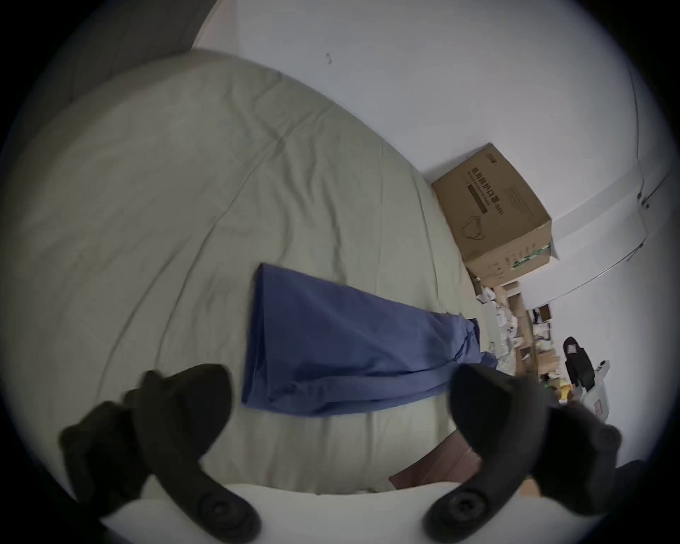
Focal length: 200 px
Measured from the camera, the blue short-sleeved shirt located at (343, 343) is 22 centimetres away.
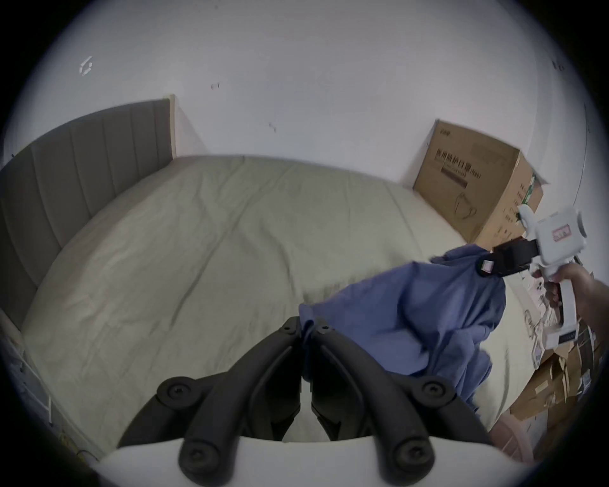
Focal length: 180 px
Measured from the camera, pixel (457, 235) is 62 centimetres away.
